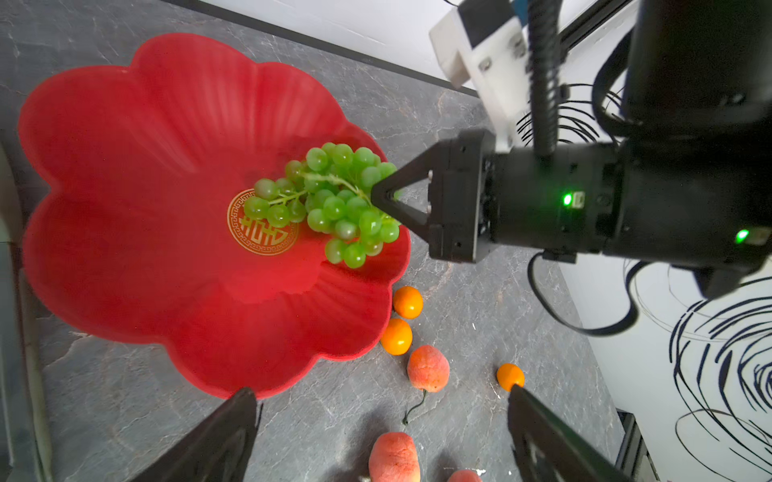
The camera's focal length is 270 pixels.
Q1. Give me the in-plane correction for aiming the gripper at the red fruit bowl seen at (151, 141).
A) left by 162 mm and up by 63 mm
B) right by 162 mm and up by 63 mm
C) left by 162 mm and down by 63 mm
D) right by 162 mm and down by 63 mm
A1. A)

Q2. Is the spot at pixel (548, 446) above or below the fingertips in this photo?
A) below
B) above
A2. A)

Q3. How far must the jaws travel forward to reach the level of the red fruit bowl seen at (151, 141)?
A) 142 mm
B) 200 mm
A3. A)

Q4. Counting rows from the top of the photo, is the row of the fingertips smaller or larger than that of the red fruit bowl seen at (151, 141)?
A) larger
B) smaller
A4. A)

